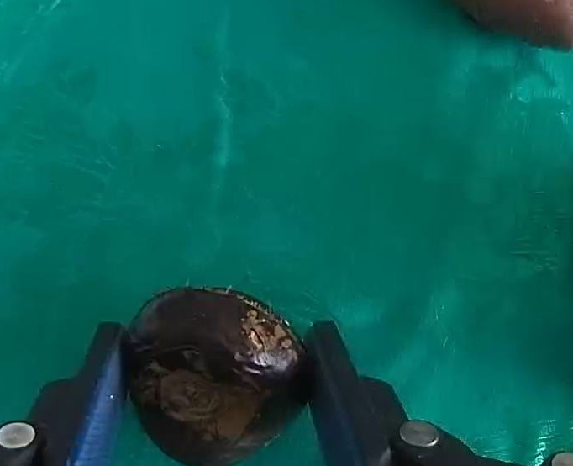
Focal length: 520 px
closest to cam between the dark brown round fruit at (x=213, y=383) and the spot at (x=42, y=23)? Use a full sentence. Of the dark brown round fruit at (x=213, y=383) and the spot at (x=42, y=23), the one in front from the camera's view is the dark brown round fruit at (x=213, y=383).
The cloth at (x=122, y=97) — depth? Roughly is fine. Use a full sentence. Along the camera's viewing axis, the cloth at (x=122, y=97) is 18 centimetres out.
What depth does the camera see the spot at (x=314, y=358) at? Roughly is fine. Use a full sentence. The z-distance from the camera to the spot at (x=314, y=358) is 11 centimetres.
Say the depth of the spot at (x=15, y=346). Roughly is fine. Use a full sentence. In this image, the depth of the spot at (x=15, y=346) is roughly 14 centimetres.
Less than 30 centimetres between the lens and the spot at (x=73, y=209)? Yes.
